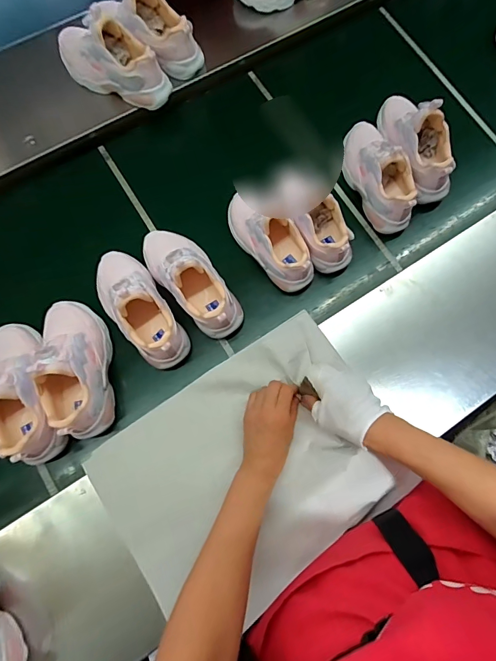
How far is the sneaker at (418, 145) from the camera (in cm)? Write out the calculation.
Opposite edges: (400, 95), (425, 204)
Physical size parallel to the image plane ≈ 19.0 cm
Apparent size = sqrt((425 - 400)^2 + (204 - 95)^2) = 112 px
Focal length ≈ 380 px
Distance = focal length * physical size / apparent size = 380 * 19.0 / 112 = 64.5 cm
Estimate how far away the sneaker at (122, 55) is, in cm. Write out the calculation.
Opposite edges: (66, 27), (160, 107)
Physical size parallel to the image plane ≈ 20.0 cm
Apparent size = sqrt((160 - 66)^2 + (107 - 27)^2) = 123 px
Distance = focal length * physical size / apparent size = 380 * 20.0 / 123 = 61.8 cm
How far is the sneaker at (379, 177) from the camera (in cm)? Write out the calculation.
Opposite edges: (352, 127), (408, 226)
Physical size parallel to the image plane ≈ 19.2 cm
Apparent size = sqrt((408 - 352)^2 + (226 - 127)^2) = 114 px
Distance = focal length * physical size / apparent size = 380 * 19.2 / 114 = 64.0 cm
